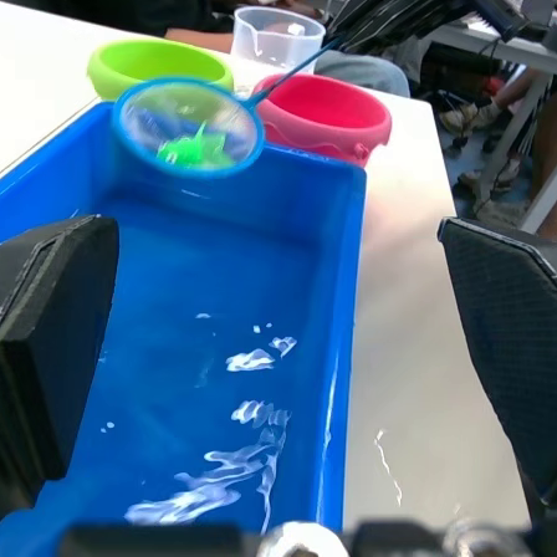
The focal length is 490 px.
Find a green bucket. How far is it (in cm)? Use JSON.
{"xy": [113, 77], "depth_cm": 33.1}
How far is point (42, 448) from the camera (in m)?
0.065
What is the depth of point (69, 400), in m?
0.070
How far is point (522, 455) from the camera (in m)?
0.072
